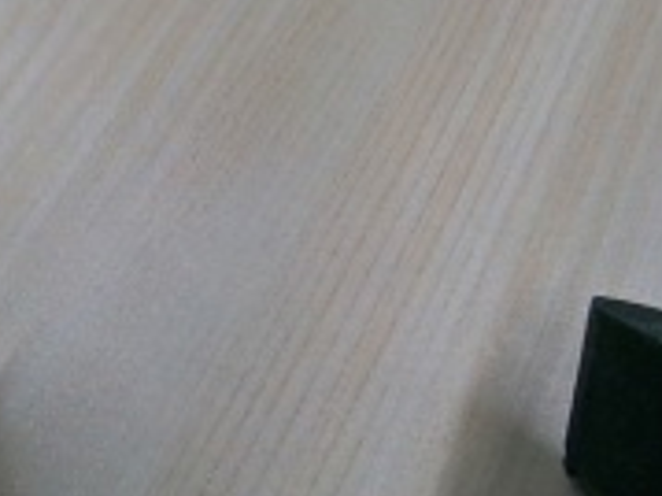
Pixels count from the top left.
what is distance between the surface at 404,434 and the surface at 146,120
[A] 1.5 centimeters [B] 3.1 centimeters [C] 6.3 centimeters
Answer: C
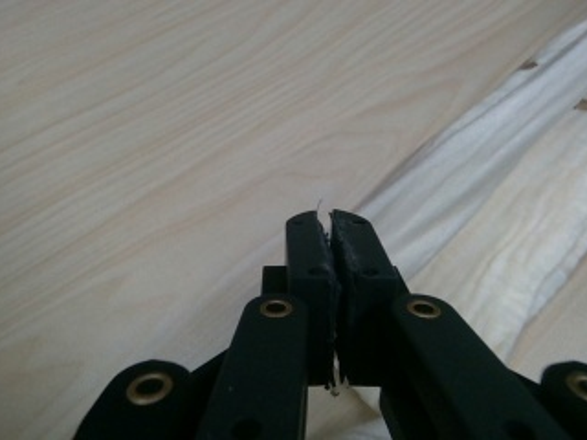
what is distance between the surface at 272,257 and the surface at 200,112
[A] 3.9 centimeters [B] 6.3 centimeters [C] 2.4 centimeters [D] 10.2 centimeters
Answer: D
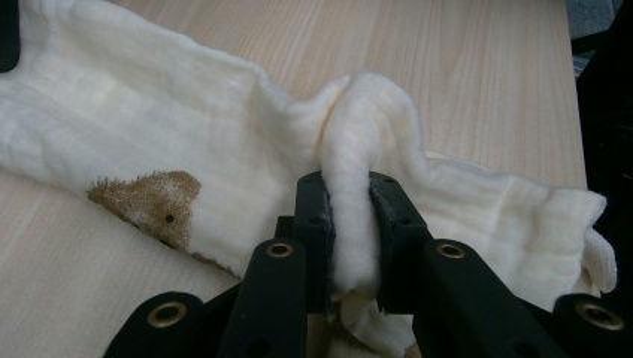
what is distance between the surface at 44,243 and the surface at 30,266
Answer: 0.7 centimeters
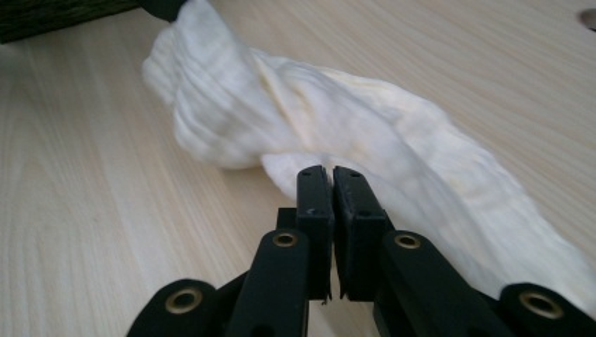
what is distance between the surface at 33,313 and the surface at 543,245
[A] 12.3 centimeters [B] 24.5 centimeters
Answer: B
